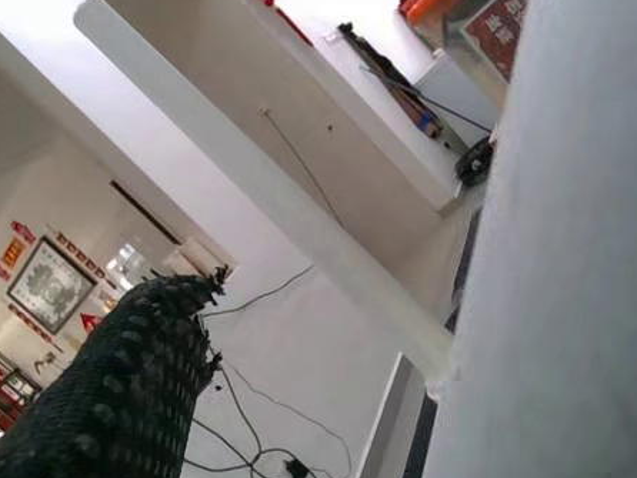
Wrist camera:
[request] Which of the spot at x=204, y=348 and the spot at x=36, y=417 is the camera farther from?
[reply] The spot at x=204, y=348
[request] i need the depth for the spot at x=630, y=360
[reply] About 7.2 cm
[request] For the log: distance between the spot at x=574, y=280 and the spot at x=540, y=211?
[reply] About 1.1 cm
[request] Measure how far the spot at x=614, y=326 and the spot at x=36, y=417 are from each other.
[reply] About 7.1 cm
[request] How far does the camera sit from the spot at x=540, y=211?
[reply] About 8.3 cm
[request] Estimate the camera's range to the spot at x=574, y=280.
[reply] About 7.8 cm
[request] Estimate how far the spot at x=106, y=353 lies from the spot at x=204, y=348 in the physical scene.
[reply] About 2.2 cm
